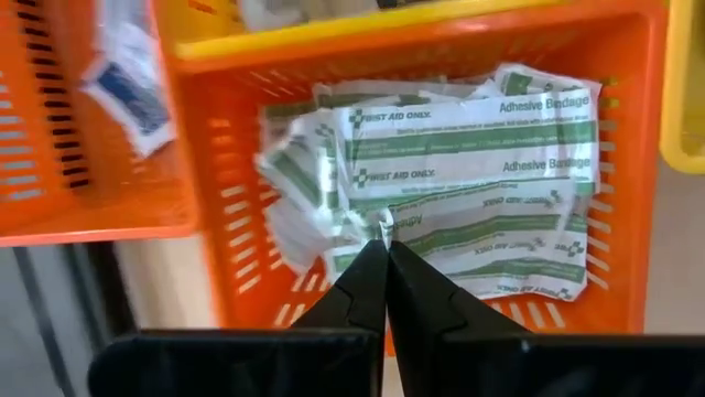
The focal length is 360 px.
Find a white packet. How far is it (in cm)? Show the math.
Position in the image: (480, 227)
Edges: (393, 238), (563, 238)
Size in pixels = 563 - 393 = 170 px
True size ~ 6.0 cm
Distance from the camera = focal length * true size / size in pixels = 360 * 6.0 / 170 = 12.7 cm
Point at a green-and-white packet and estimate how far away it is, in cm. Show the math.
Position in the image: (416, 150)
Edges: (338, 158), (595, 141)
Size in pixels = sqrt((595 - 338)**2 + (158 - 141)**2) = 258 px
True size ~ 8.4 cm
Distance from the camera = focal length * true size / size in pixels = 360 * 8.4 / 258 = 11.7 cm
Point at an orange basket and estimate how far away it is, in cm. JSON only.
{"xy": [593, 39], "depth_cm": 11.2}
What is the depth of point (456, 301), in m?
0.07
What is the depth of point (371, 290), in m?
0.07
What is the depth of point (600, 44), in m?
0.11
